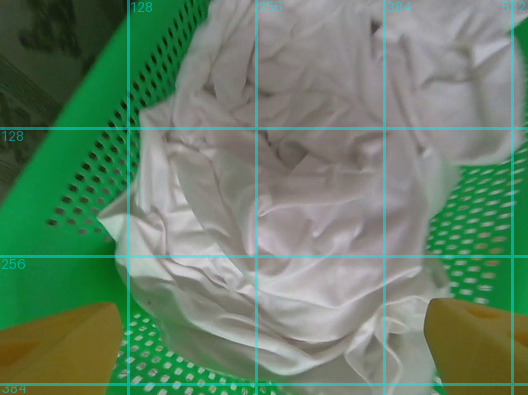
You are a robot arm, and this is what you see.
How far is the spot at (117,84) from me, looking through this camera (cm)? Close to 18.4 centimeters.
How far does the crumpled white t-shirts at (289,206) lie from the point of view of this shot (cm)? About 18.2 centimeters.
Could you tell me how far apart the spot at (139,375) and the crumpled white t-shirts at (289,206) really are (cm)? Somewhere around 11.8 centimeters.
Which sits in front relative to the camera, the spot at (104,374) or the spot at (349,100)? The spot at (104,374) is closest.
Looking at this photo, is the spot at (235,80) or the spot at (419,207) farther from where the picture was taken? That would be the spot at (235,80).
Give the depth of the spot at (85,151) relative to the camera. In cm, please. Maybe 18.0 centimeters.
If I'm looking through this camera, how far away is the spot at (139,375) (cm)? The camera is 16.3 centimeters from the spot at (139,375).
